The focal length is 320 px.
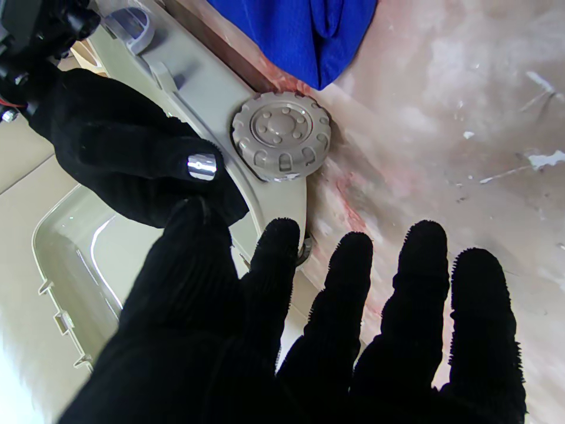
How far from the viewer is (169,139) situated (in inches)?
6.12

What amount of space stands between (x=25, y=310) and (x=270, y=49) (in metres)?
0.519

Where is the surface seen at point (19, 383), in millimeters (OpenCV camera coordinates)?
(-346, 225, 415)

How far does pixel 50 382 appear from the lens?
41.5 centimetres

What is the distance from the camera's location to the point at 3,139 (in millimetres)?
582

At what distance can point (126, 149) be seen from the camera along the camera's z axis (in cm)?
15.7

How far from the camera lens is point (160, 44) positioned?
202mm

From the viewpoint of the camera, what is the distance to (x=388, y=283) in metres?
0.262

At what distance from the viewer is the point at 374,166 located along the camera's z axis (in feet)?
0.613

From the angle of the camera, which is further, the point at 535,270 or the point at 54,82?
the point at 54,82

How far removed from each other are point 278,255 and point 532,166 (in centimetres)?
10.1

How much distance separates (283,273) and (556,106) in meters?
0.107

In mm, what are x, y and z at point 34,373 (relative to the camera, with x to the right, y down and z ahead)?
(-329, 214, 419)

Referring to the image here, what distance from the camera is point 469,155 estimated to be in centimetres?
13.4

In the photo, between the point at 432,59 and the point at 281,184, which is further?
the point at 281,184

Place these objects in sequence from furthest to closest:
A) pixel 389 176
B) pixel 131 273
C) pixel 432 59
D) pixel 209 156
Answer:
1. pixel 131 273
2. pixel 389 176
3. pixel 209 156
4. pixel 432 59

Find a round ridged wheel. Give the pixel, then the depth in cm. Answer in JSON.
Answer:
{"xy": [281, 135], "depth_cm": 18.0}

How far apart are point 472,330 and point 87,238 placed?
0.555 metres
